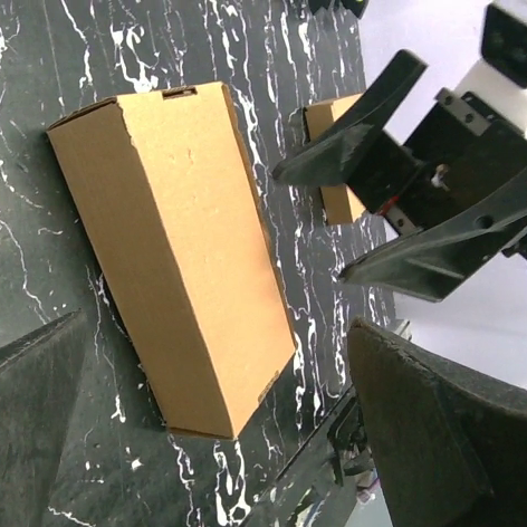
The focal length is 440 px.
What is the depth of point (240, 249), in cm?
25.1
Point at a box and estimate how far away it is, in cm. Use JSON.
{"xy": [155, 164], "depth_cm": 19.9}
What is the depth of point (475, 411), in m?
0.075
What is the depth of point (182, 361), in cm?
23.1
